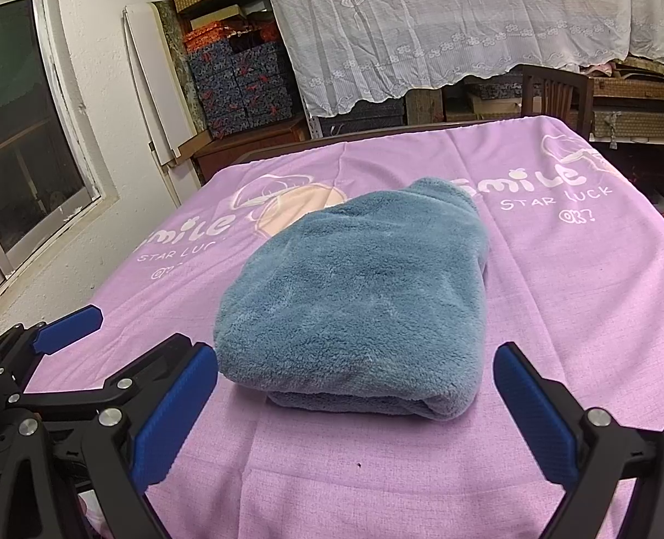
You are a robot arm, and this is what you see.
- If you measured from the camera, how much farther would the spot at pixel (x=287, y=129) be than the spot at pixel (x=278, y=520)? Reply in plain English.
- The spot at pixel (x=287, y=129) sits 51.5 inches further back.
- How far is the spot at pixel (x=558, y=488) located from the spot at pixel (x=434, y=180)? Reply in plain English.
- Best guess: 12.7 inches.
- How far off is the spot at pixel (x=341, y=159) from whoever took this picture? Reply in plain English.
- That's 28.1 inches.
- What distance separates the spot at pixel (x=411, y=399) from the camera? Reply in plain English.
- That's 7.8 inches.
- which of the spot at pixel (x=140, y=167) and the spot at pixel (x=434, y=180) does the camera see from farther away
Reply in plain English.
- The spot at pixel (x=140, y=167) lies farther out.
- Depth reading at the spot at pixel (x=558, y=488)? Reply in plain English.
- Depth: 5.9 inches.
